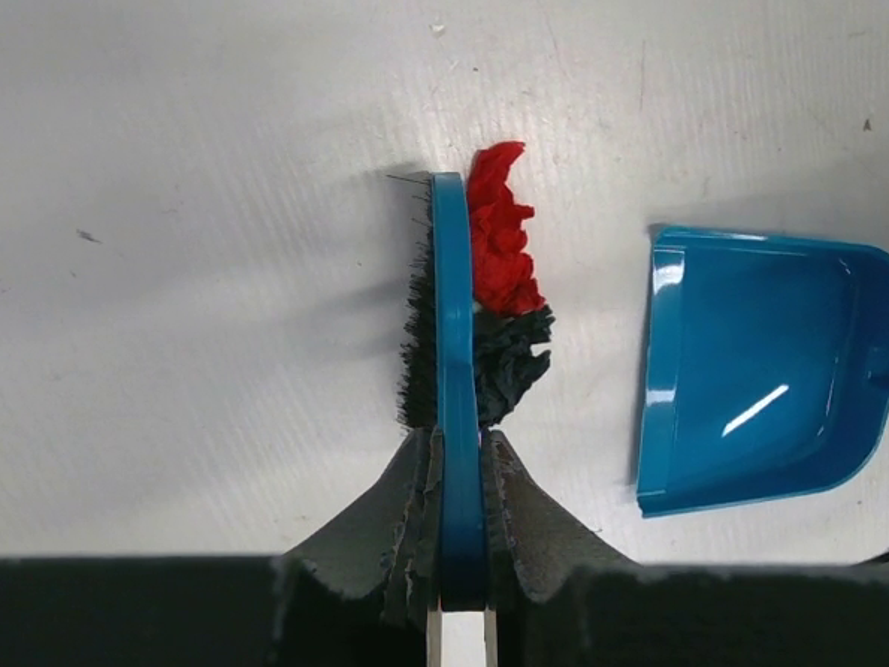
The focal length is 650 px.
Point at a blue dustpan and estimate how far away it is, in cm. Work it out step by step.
Pixel: (782, 362)
Endpoints: (816, 491), (833, 243)
Span in the image = √((833 - 816)² + (491 - 243)²) = 249 px
Physical span ≈ 11.7 cm
Distance = focal length · physical span / span in the image = 650 · 11.7 / 249 = 30.5 cm
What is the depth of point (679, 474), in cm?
30.2
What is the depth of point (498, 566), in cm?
7.7
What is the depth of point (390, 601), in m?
0.07
